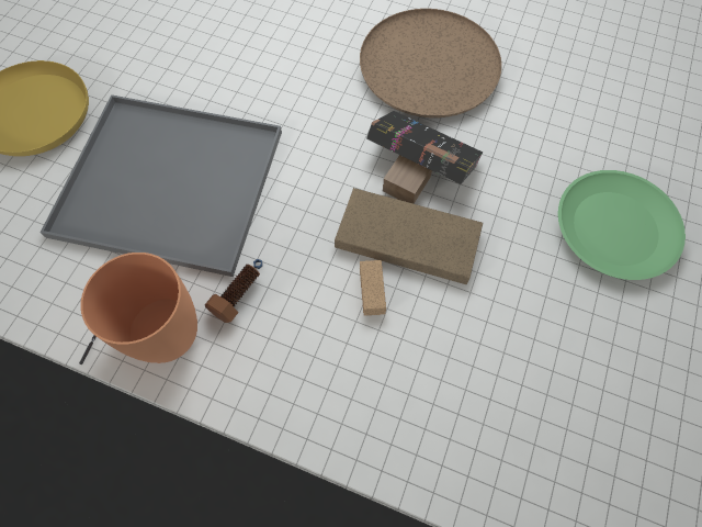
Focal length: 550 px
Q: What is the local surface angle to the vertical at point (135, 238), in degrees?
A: 90
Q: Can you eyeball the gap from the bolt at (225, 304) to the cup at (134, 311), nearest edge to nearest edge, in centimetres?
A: 1
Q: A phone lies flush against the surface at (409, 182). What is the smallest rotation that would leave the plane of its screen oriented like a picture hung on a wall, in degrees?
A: 89
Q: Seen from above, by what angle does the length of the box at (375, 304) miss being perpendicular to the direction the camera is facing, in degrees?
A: 86
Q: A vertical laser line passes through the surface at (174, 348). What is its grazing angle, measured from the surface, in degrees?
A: 6
